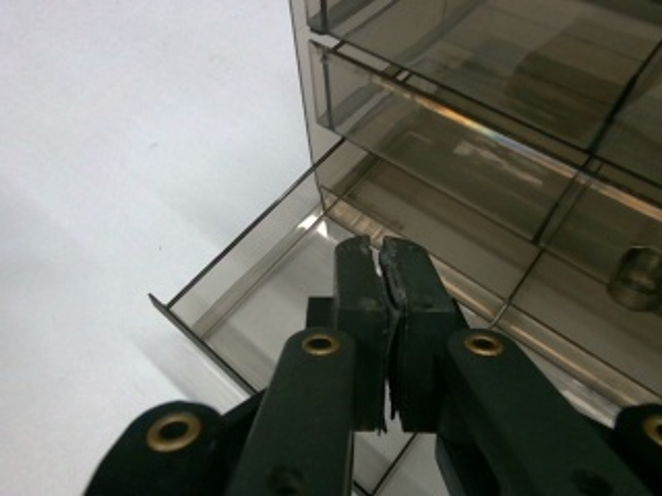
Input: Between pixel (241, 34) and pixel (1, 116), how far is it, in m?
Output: around 0.128 m
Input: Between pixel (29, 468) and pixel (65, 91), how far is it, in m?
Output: around 0.181 m
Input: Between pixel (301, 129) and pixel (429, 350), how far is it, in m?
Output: around 0.162 m
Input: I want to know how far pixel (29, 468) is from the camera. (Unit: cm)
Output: around 13.3 cm
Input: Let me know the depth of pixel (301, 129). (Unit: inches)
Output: around 8.1 in
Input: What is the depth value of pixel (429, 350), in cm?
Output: around 6.2 cm
